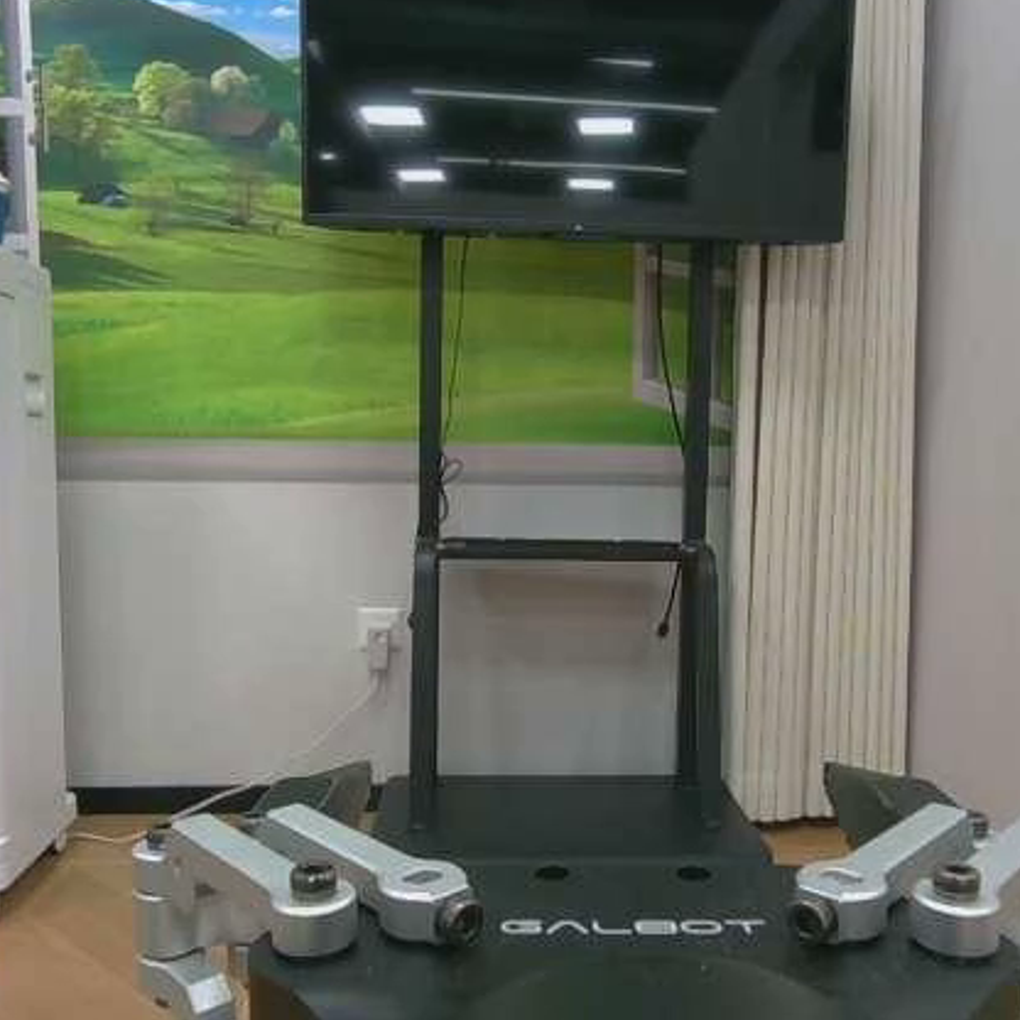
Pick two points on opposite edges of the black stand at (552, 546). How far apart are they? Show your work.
True size ≈ 54.3 cm
Endpoints: (418, 541), (712, 552)
Size in pixels = √((712 - 418)² + (552 - 541)²) = 294 px
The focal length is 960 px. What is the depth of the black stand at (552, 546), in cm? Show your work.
Depth = focal length · true size / size in pixels = 960 · 54.3 / 294 = 177.3 cm
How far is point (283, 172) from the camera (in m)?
1.859
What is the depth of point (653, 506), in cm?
201.8
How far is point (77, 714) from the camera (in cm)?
195.1
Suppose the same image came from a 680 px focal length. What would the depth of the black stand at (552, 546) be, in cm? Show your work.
Depth = focal length · true size / size in pixels = 680 · 54.3 / 294 = 125.6 cm
